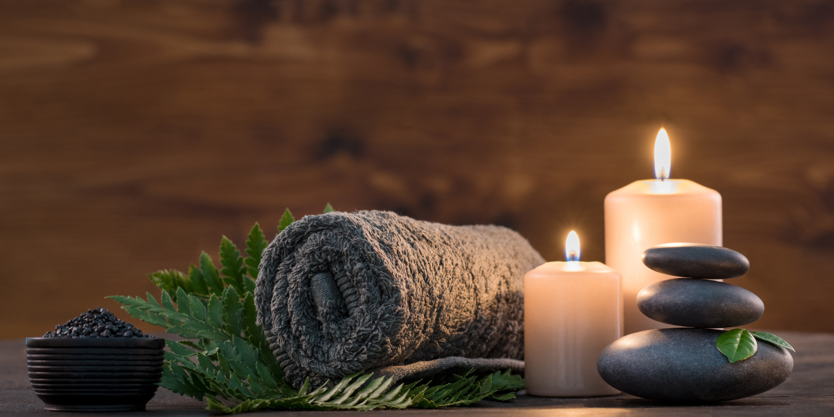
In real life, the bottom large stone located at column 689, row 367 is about 11.3 cm long.
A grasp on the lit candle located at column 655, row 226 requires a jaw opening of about 8.2 cm.
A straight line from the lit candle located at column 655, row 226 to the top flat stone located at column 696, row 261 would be 8.4 cm long.
